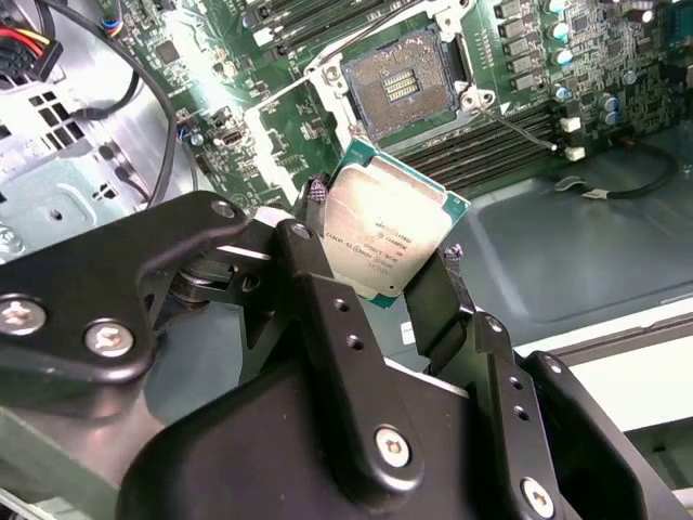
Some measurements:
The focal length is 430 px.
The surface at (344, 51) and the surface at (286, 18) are 4 centimeters apart.
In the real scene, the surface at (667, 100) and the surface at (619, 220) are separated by 10 centimeters, point to point.
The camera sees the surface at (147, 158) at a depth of 30 centimeters.
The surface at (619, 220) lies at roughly 23 centimeters from the camera.
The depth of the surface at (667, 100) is 26 centimeters.
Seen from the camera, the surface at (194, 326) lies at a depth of 32 centimeters.
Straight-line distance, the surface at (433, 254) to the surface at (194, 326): 23 centimeters.
